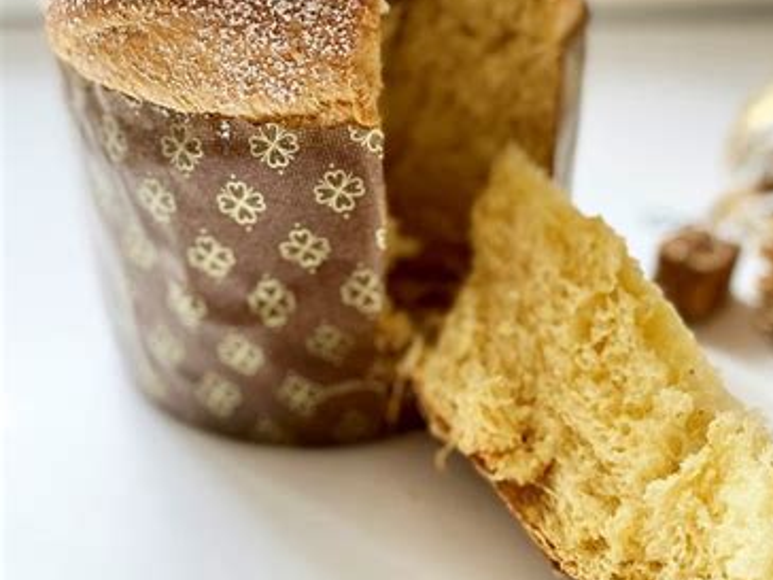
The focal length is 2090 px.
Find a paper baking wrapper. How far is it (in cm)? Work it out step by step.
Pixel: (245, 266)
Edge pixels: (71, 71), (355, 436)
Apparent size = √((355 - 71)² + (436 - 71)²) = 462 px
Actual size ≈ 13.4 cm
Depth = focal length × actual size / apparent size = 2090 × 13.4 / 462 = 60.6 cm
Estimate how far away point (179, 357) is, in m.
0.63
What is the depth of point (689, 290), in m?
0.71
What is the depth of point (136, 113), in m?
0.58
